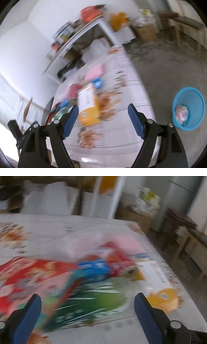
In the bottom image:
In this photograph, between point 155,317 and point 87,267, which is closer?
point 155,317

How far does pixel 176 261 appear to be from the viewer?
4.990 feet

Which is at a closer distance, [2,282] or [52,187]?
[2,282]

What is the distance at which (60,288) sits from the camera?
0.181 meters

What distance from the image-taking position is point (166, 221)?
65.74 inches

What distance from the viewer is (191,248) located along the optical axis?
1545 millimetres

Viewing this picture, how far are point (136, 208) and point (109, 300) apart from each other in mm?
1501

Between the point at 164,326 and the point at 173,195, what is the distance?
1992 mm

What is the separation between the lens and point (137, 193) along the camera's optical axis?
215.1 cm

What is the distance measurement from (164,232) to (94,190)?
105.8 cm

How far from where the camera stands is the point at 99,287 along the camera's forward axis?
232mm

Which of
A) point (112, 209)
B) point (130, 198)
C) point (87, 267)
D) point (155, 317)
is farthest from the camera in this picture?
point (130, 198)

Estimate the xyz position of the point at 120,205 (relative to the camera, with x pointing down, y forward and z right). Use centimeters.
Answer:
(-64.4, 168.7, 21.2)

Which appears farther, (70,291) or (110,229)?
(110,229)

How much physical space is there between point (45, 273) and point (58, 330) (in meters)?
0.098

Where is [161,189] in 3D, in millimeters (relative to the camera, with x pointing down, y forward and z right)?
(-931, 1729, 794)

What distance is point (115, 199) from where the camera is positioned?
0.857 m

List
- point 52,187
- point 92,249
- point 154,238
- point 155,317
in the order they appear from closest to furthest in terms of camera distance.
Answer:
point 155,317
point 92,249
point 52,187
point 154,238

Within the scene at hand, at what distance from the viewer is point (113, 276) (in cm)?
30.6

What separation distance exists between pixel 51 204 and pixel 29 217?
32.08 inches

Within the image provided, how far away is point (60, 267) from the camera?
0.229 meters

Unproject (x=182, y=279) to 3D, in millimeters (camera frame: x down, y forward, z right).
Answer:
(191, 1294, 772)

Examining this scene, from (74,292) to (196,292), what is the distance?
4.507 feet
